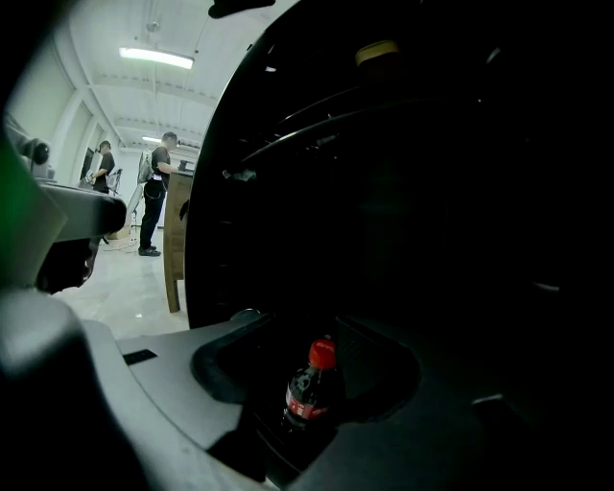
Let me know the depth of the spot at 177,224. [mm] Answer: 590 millimeters.
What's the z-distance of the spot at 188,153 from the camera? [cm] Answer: 352.2 centimeters.
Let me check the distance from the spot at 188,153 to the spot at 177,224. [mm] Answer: 5213 millimeters.
